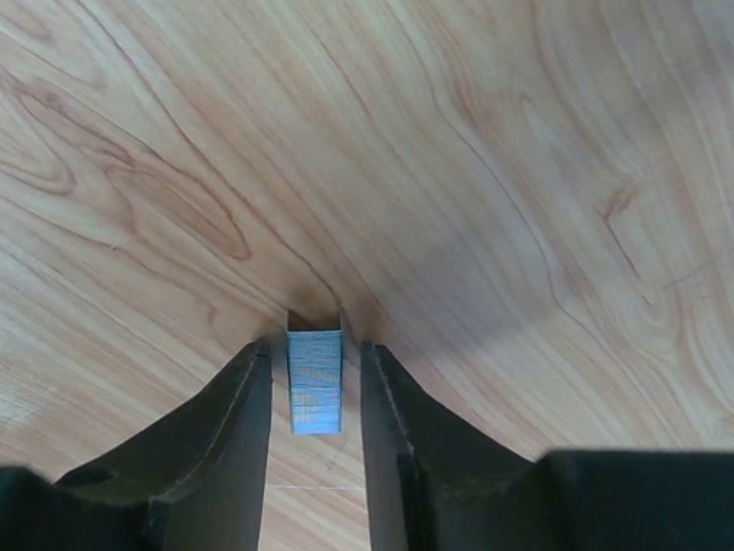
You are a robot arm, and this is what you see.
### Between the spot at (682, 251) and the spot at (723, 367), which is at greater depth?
the spot at (723, 367)

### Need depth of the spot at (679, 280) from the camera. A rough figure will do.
15 cm

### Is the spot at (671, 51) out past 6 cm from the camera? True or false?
true

